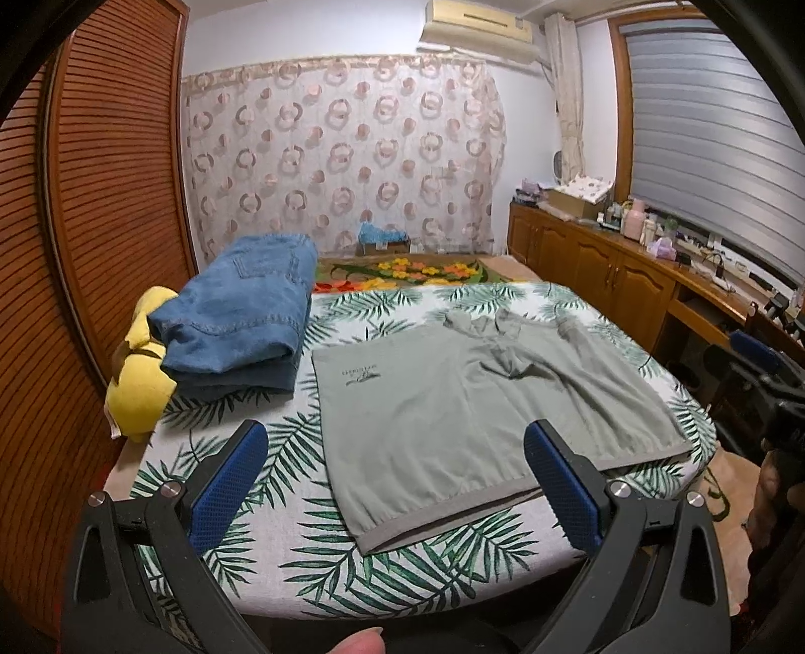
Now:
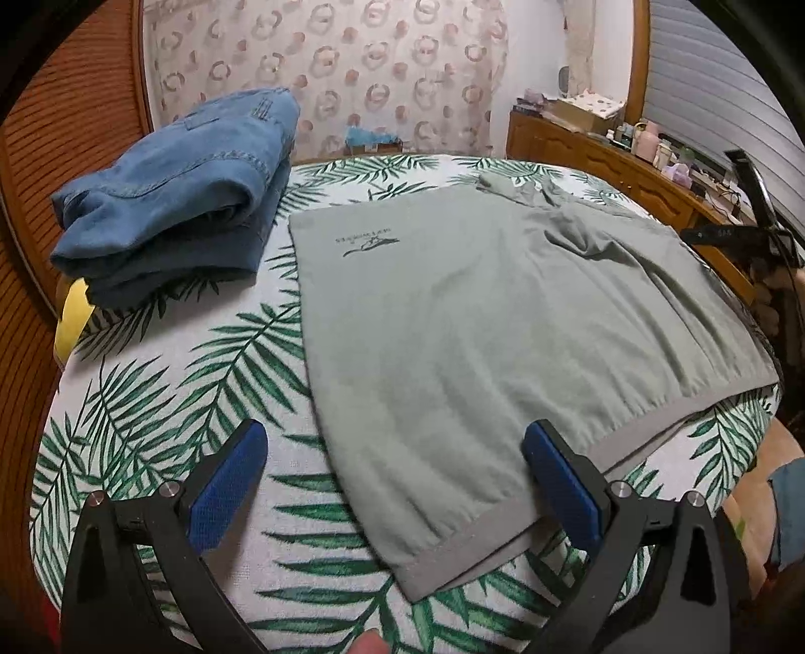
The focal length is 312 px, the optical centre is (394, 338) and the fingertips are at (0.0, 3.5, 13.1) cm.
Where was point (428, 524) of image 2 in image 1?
[372, 519]
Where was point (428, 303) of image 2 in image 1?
[391, 417]
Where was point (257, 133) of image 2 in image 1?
[291, 296]
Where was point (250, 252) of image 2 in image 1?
[289, 378]
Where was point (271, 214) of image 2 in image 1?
[300, 348]
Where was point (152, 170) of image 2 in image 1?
[222, 311]
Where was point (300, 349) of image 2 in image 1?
[320, 440]
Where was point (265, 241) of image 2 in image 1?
[297, 368]
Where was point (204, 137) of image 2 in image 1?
[257, 294]
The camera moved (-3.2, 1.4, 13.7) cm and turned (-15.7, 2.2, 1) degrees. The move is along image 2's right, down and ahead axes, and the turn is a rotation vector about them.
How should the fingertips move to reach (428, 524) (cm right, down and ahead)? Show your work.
Same point in image 1: (372, 519)
Lens distortion: too large to triangulate
Estimated depth ~ 8.8 cm
Right of the camera ~ 1.1 cm
Down from the camera ~ 6.1 cm
From the fingertips = (right, down, depth) - fingertips = (1.1, 6.1, 8.8) - (0.0, 3.5, 13.1) = (1.1, 2.6, -4.3) cm
Would closing now pinch that exact spot? maybe
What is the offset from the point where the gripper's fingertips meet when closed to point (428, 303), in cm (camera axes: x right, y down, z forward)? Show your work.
Same point in image 1: (391, 417)
Lens distortion: small
With the camera's turn undone = (391, 417) rotated by (15.7, -2.2, -1) degrees = (380, 330)
Parallax in x = 380 - 428 = -48 px
Pixels from centre = 380 - 394 = -14 px
Depth = (focal length * move right - pixels from centre * move ahead) / parallax = (312 * (-3.2) - (-14) * 13.7) / (-48) = (-998.4 - (-191.8)) / (-48) = -806.6 / (-48) = 16.8 cm
Right of the camera = (x - centre x) * depth / focal length = (428 - 394) * 16.8 / 312 = 1.8 cm
Down from the camera = (y - centre y) * depth / focal length = (303 - 338) * 16.8 / 312 = -1.9 cm
From the fingertips = (right, down, depth) - fingertips = (1.8, -1.9, 16.8) - (0.0, 3.5, 13.1) = (1.8, -5.4, 3.7) cm
Would closing now pinch that exact spot? no
